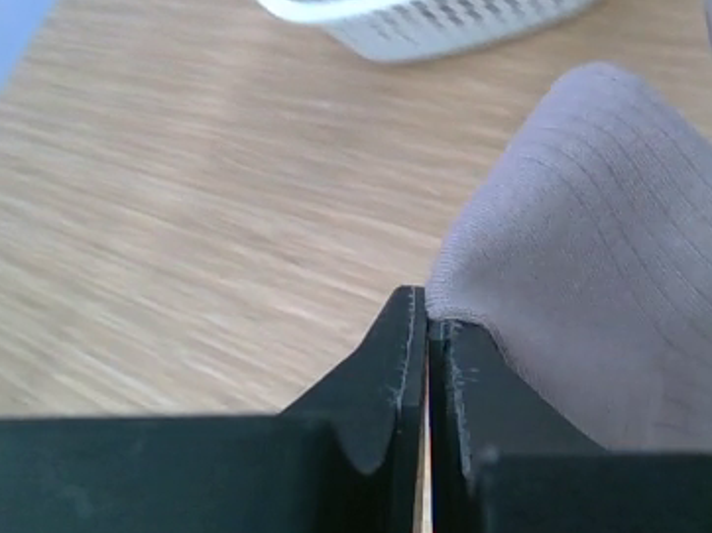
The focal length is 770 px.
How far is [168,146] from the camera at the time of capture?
0.585 meters

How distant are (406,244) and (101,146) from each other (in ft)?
1.008

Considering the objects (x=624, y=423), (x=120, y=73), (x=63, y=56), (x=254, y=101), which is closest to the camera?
(x=624, y=423)

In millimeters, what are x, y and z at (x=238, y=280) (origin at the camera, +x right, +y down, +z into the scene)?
(-72, 8, 496)

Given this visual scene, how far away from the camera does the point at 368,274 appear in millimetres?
445

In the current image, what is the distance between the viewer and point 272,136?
531 mm

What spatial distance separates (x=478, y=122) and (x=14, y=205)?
409 mm

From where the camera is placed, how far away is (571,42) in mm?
431

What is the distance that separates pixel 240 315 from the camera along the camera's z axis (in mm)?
484

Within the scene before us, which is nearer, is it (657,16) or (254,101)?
(657,16)

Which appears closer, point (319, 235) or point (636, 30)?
point (636, 30)

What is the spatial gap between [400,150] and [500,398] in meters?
0.386

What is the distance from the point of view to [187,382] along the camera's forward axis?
486mm

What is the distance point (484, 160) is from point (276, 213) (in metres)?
0.144

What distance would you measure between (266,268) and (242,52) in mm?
191

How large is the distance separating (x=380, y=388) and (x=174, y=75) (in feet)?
1.852

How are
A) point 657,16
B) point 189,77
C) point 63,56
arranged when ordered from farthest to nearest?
point 63,56
point 189,77
point 657,16

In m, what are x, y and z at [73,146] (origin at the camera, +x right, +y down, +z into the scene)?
(-0.228, -0.098, 0.648)

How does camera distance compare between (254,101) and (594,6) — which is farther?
(254,101)

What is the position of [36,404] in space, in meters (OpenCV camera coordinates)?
(-0.213, 0.091, 0.549)

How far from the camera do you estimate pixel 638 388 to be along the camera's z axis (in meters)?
0.152

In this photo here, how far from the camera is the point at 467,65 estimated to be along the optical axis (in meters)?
0.465

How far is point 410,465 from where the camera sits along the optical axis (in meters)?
0.076
